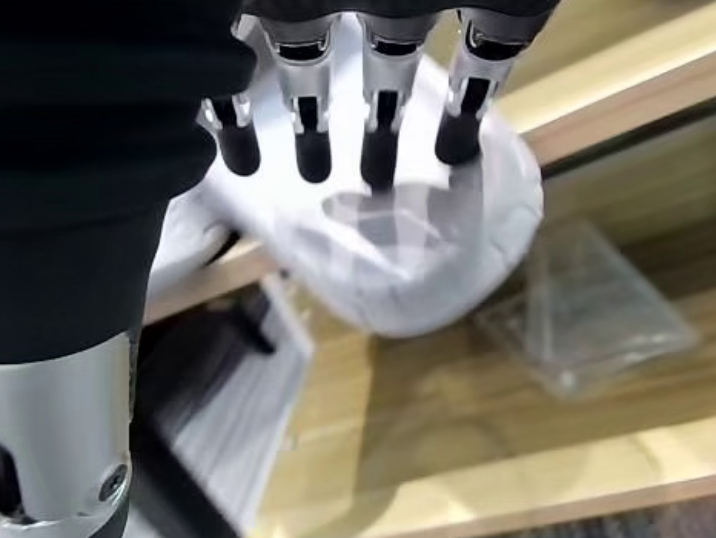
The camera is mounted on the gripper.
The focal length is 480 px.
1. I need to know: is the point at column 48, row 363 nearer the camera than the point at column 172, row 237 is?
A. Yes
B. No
A
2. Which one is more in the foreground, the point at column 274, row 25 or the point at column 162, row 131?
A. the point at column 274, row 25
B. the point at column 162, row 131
B
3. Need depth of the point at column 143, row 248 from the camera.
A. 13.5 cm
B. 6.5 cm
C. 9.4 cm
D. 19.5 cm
B
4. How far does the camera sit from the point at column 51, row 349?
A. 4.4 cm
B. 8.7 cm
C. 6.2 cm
C
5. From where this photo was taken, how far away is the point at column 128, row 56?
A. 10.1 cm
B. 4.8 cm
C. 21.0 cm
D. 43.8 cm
B
